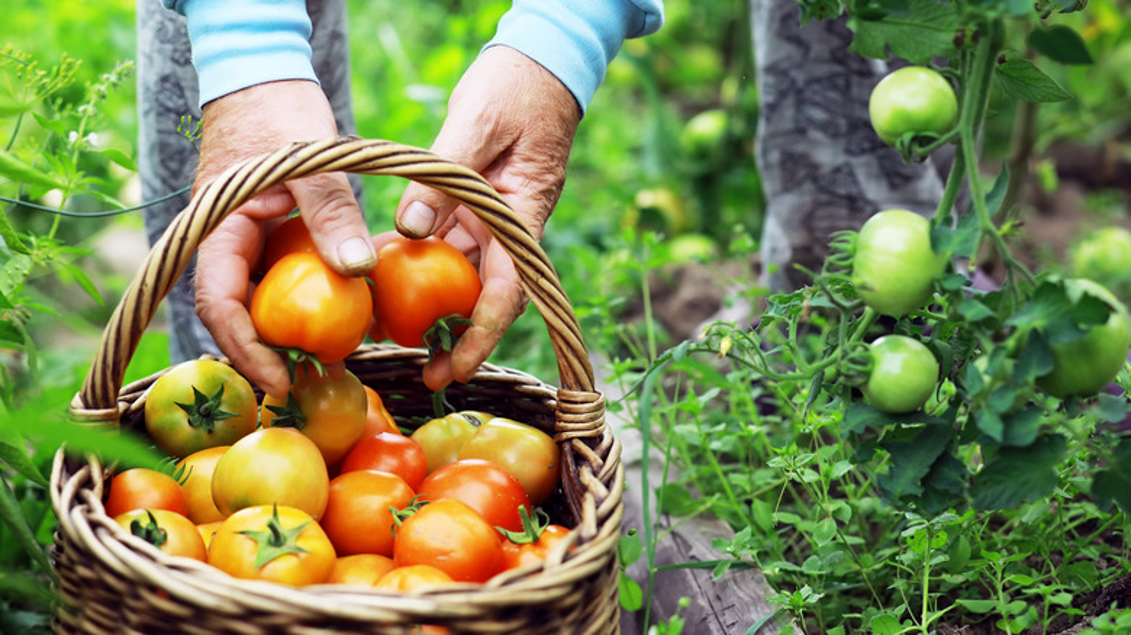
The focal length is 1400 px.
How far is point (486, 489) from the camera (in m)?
0.92
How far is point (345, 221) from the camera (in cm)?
89.5
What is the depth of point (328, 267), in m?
0.88
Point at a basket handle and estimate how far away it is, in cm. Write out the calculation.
Pixel: (302, 167)
Edges: (132, 280), (524, 228)
Apparent size = √((524 - 132)² + (280 - 228)²) = 395 px
Actual size ≈ 24.0 cm
Distance = focal length · actual size / apparent size = 1400 · 24.0 / 395 = 85.1 cm
